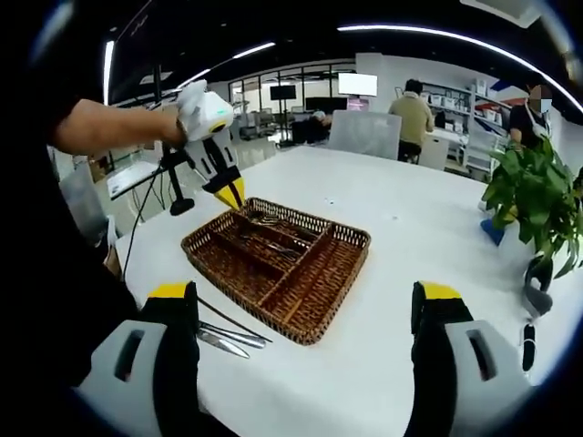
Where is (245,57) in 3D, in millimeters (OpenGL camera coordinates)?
(-1703, 4426, -4463)

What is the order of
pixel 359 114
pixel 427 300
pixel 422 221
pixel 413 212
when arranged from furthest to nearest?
pixel 359 114
pixel 413 212
pixel 422 221
pixel 427 300

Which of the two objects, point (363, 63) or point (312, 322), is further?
point (363, 63)

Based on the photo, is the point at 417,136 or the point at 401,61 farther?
the point at 401,61

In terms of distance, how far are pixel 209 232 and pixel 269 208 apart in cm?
17.5

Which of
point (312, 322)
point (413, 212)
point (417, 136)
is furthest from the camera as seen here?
point (417, 136)

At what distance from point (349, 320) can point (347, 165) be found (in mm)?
813

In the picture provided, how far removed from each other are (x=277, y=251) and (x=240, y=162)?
3511mm

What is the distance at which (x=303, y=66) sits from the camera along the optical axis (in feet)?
15.73

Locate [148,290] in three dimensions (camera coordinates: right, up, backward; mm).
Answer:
(-335, -195, -289)

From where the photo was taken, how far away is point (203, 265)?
0.32 m

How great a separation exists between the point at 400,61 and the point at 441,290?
18.080ft

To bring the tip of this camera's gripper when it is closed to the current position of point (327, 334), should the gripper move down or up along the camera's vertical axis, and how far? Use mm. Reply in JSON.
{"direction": "down", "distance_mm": 147}

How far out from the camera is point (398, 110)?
1889 millimetres

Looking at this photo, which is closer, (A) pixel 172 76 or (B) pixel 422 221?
(B) pixel 422 221

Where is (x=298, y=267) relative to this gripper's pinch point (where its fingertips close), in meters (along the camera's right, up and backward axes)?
(-0.017, -0.060, -0.202)

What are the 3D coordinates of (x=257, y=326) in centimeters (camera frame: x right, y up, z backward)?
(-7.1, -19.9, -25.7)

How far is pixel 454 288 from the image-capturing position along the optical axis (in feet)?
0.89

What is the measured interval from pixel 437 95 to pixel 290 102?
4.22 meters

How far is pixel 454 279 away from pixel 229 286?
17.52 inches

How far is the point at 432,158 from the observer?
2.32 meters

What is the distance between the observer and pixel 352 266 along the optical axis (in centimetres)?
36.4

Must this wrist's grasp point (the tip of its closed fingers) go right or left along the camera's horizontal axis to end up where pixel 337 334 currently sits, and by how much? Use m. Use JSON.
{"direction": "right", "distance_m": 0.044}

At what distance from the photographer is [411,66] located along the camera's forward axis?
3312 millimetres

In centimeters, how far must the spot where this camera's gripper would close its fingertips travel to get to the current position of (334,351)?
18.7

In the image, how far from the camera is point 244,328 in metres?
0.25

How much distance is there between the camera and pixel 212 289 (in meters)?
0.32
